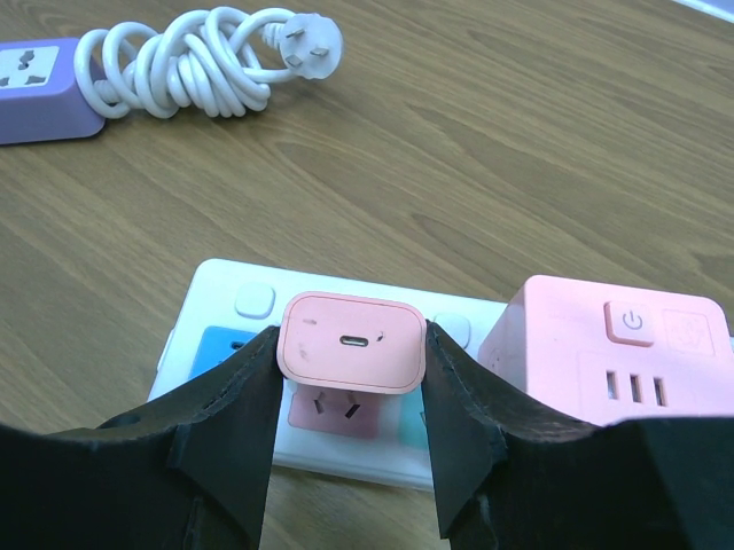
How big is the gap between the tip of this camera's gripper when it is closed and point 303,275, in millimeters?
60

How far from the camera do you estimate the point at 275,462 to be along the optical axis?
0.555 ft

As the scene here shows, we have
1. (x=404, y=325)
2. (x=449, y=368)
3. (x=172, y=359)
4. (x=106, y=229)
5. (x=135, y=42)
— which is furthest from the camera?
(x=135, y=42)

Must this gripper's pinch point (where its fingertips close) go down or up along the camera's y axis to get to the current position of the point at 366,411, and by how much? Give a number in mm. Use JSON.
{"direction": "down", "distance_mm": 32}

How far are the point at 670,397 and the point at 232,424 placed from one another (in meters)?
0.111

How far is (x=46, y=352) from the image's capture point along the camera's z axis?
0.685ft

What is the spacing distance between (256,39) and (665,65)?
293 millimetres

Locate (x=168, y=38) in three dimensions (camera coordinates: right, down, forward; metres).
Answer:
(-0.106, -0.127, 0.237)

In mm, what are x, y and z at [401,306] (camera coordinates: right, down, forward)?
(10, 8, 134)

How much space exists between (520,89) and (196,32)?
0.674 ft

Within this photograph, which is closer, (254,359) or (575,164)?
(254,359)

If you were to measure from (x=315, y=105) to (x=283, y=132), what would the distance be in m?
0.030

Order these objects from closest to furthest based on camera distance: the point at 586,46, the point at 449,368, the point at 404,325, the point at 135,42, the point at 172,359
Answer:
the point at 449,368 < the point at 404,325 < the point at 172,359 < the point at 135,42 < the point at 586,46

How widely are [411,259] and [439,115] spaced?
0.110m

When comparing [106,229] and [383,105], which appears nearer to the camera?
[106,229]

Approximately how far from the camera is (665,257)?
245 millimetres

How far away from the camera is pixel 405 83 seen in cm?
30.4

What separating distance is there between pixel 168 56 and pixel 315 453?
215mm

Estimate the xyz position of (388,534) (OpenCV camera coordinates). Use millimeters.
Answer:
(8, 102, 179)

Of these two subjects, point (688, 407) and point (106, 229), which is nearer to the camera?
point (688, 407)

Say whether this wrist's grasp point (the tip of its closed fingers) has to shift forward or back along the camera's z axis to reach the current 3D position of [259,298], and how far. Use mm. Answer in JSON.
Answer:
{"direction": "forward", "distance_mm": 43}

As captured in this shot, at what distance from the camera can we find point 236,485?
9.4 cm

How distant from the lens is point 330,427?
169 mm

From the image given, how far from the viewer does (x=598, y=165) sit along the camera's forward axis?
275 millimetres

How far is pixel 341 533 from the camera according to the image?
17.9 centimetres

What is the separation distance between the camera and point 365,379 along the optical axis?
126 millimetres

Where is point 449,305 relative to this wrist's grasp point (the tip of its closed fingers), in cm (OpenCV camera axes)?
(3.9, -0.8, 4.4)
